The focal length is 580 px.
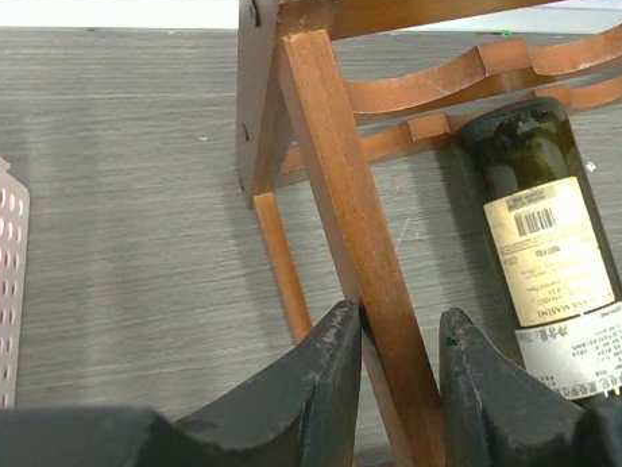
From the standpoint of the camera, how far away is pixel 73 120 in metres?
0.38

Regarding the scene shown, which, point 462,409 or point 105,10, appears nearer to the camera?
point 462,409

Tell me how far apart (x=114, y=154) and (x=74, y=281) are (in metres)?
0.08

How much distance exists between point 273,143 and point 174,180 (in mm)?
154

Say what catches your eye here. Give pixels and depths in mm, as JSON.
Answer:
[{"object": "labelled bottle", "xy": [545, 240], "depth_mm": 320}]

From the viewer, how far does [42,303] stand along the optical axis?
1.194 ft

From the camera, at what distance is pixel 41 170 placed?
14.67 inches

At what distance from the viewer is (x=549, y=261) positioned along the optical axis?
1.050 feet

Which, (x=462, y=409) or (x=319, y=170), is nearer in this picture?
(x=462, y=409)

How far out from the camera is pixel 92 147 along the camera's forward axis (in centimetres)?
37.8

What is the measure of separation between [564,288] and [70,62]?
32.6 cm

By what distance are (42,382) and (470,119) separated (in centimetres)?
29.7

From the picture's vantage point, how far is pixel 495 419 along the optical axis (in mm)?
70

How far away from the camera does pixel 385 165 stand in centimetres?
40.1

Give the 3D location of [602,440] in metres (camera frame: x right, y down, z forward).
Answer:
(0.018, 0.013, 0.033)

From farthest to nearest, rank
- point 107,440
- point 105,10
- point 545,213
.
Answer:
point 105,10, point 545,213, point 107,440

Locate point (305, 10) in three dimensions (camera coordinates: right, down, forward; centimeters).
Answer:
(-0.1, -5.0, 13.4)

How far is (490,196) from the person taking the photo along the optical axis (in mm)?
340
